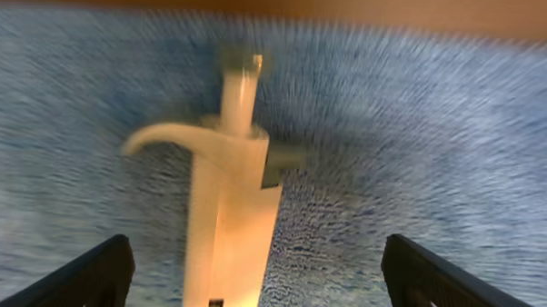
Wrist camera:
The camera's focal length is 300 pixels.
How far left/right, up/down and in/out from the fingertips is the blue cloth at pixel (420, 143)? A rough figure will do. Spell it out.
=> Right by six centimetres; up by three centimetres; forward by two centimetres
